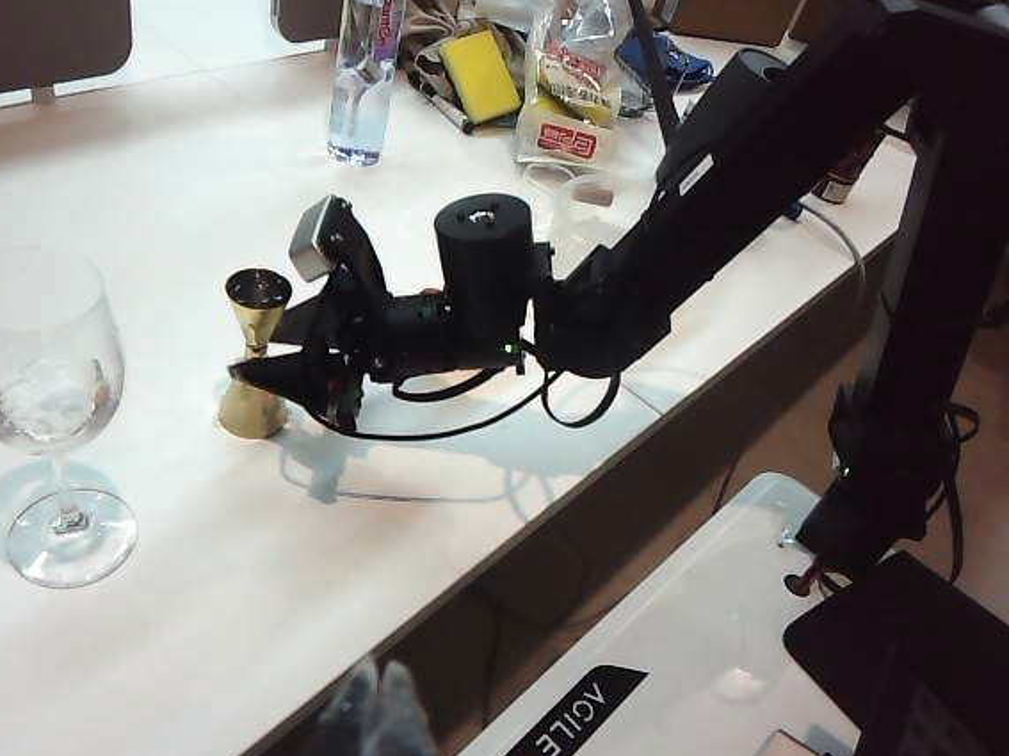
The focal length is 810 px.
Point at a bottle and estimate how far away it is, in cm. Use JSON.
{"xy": [363, 61], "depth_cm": 83.4}
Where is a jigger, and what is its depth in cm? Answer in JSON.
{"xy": [255, 353], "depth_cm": 56.7}
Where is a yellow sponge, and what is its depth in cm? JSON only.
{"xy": [481, 72], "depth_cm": 102.2}
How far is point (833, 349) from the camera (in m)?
2.146
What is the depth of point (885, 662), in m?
0.443
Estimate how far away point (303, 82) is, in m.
1.033
